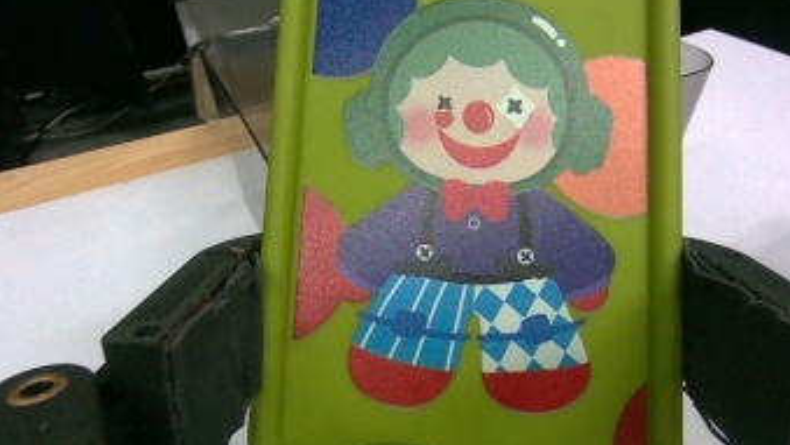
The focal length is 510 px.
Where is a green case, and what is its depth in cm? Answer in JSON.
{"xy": [467, 404], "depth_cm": 8.4}
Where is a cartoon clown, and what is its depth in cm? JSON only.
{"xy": [476, 264], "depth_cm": 8.5}
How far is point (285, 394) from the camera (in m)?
0.084
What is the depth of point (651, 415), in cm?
8.3
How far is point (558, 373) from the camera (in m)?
0.084
